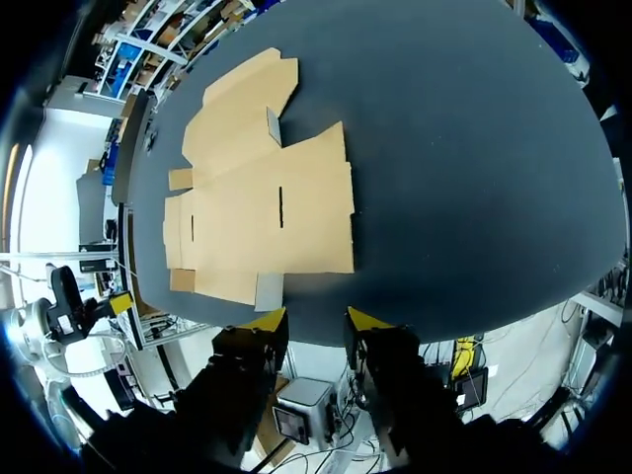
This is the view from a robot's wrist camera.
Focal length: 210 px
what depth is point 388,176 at I'd say 16.9 centimetres.
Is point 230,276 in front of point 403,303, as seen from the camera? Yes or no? no
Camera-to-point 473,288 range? Somewhere near 13.4 centimetres.
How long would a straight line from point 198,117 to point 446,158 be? That's roughly 42.4 centimetres.
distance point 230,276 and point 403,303 About 21.0 centimetres apart.
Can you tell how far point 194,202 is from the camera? That's 30.4 centimetres.
